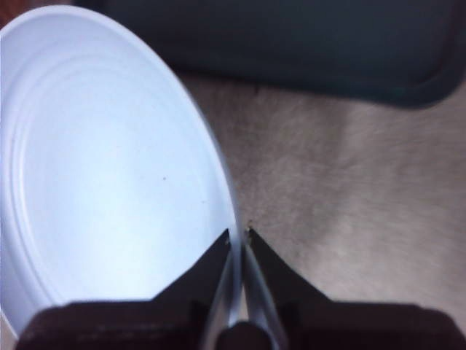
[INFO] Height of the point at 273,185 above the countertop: 0.00 m
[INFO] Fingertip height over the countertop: 0.09 m
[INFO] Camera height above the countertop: 0.21 m
